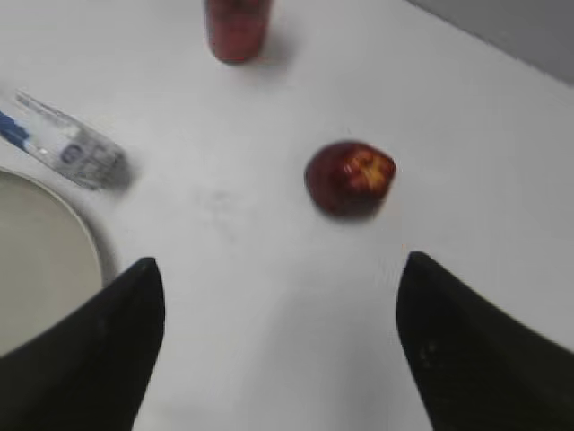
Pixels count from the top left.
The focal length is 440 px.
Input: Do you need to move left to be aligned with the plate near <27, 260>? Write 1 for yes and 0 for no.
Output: 1
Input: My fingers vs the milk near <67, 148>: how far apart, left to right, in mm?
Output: left 145
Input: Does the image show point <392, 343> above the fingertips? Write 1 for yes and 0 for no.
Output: 0
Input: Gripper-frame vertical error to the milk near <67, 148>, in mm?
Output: down 21
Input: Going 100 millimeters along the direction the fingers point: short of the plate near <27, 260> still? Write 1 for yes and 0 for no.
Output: 1
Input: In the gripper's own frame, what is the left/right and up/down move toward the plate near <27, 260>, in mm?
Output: left 214 / down 130
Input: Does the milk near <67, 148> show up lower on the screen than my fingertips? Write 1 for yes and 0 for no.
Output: 0
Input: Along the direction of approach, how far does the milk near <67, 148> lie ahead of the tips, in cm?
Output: 19.6
